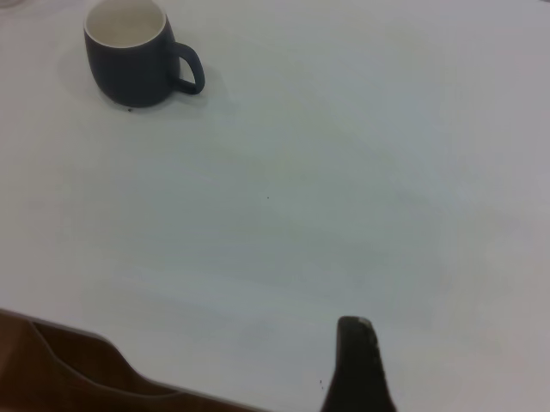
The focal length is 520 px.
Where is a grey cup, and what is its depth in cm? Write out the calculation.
Pixel: (133, 56)
Endpoints: (89, 63), (175, 40)
Span in the image = sqrt((175 - 89)**2 + (63 - 40)**2) = 89 px
Physical span ~ 9.0 cm
Depth = focal length * physical span / span in the image = 520 * 9.0 / 89 = 52.6 cm
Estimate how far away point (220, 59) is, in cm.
61.5
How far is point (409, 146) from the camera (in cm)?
56.5
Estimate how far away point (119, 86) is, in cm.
54.1
